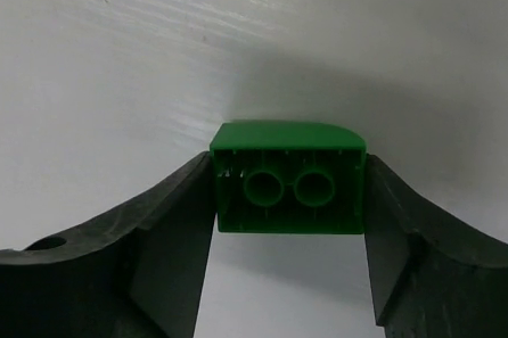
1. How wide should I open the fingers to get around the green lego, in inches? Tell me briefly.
Close to 1.8 inches.
